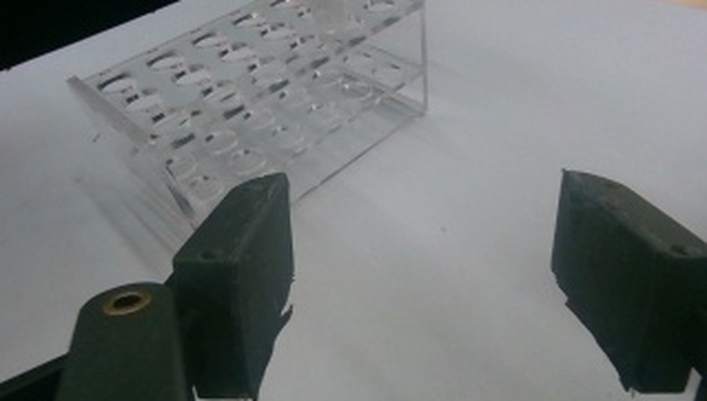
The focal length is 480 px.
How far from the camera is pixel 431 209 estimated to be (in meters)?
0.239

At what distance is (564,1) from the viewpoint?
374mm

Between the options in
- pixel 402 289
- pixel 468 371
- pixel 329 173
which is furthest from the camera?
pixel 329 173

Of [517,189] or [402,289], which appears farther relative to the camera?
[517,189]

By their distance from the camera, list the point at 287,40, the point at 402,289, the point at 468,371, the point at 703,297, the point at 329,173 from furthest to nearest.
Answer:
1. the point at 329,173
2. the point at 287,40
3. the point at 402,289
4. the point at 468,371
5. the point at 703,297

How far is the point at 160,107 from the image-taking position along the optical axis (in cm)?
20.7

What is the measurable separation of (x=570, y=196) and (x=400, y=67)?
0.196 m

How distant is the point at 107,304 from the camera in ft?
0.234

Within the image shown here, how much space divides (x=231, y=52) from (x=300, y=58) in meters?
0.036

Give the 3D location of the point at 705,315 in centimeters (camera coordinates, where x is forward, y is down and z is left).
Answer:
(6.8, 1.7, -5.3)

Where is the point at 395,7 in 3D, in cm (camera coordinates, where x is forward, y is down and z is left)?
(24.4, -9.7, -2.2)

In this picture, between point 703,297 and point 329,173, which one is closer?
point 703,297

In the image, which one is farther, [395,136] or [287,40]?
[395,136]

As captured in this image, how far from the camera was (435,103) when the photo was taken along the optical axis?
30.1cm

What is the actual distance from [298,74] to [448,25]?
0.198m

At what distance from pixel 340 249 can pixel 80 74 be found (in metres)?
0.283

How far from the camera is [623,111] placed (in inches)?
10.63

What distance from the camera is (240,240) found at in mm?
79

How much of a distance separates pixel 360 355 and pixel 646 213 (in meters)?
0.135

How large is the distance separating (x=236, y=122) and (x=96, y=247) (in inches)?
4.31

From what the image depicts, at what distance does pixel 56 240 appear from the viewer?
0.262 metres

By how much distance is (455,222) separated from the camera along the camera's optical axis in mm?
230

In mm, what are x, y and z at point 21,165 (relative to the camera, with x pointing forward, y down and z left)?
(313, -22, 205)
